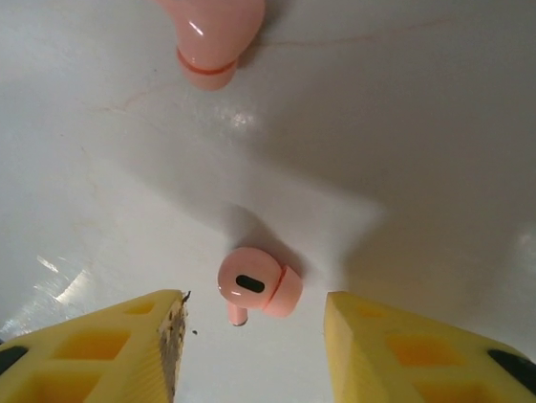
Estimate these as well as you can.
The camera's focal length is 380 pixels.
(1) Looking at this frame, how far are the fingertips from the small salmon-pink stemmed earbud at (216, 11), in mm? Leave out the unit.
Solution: 69
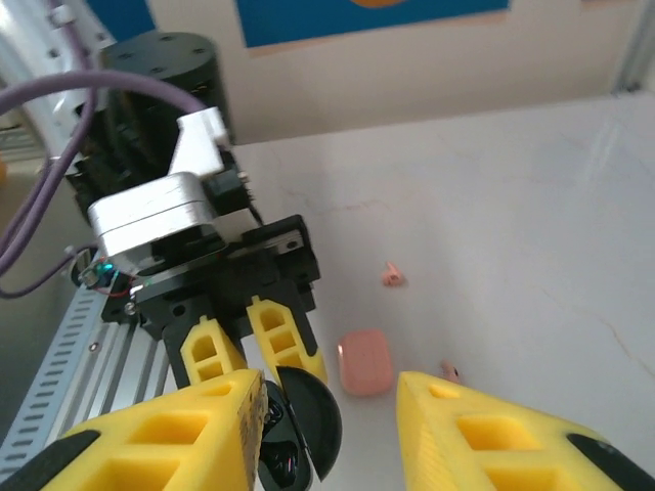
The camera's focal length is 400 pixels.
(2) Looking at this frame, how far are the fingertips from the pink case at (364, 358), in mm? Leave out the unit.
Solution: 262
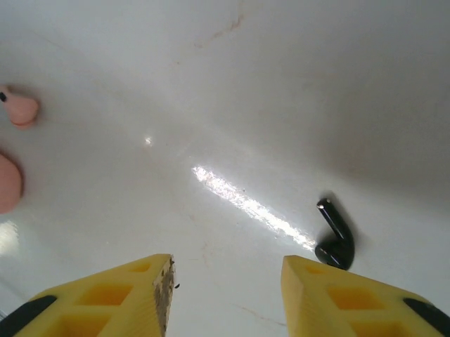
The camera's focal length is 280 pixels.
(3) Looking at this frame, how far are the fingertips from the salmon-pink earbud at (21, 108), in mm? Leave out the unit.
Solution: 148
